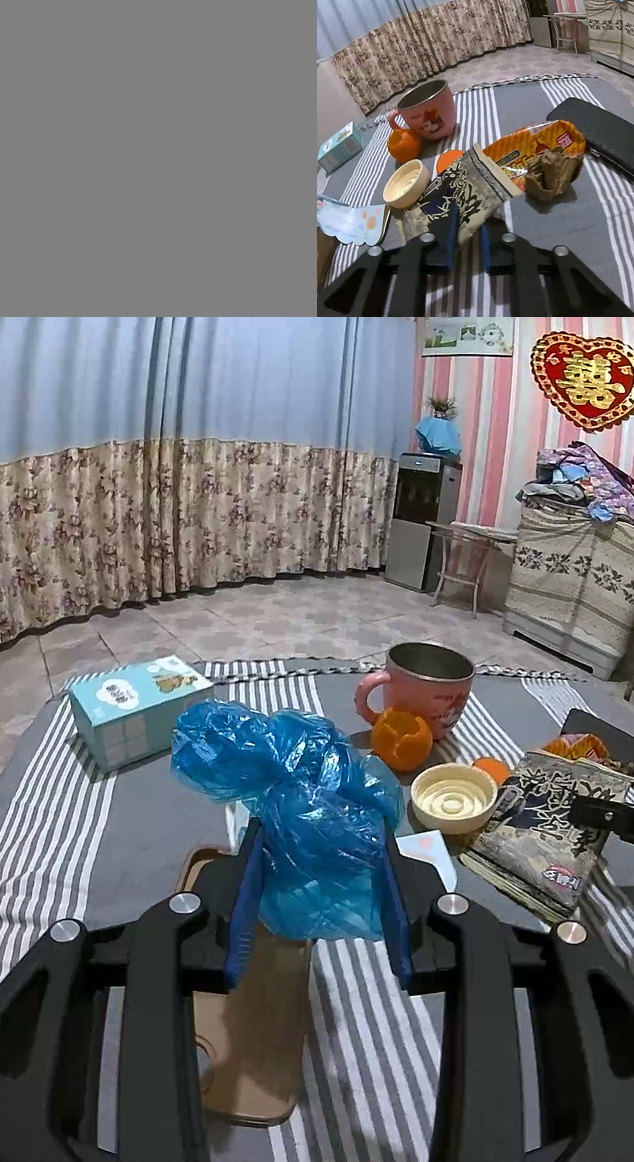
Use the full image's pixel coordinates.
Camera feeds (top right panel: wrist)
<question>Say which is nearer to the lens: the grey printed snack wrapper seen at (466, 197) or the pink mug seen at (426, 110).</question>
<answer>the grey printed snack wrapper</answer>
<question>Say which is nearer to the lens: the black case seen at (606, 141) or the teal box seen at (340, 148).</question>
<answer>the black case</answer>
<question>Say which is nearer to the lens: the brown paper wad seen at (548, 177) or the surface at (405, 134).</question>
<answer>the brown paper wad seen at (548, 177)</answer>
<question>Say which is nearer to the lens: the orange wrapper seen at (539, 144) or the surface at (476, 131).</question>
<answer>the orange wrapper seen at (539, 144)</answer>
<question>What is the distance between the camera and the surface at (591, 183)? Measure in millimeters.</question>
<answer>138 mm</answer>
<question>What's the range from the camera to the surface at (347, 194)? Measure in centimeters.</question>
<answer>21 cm</answer>
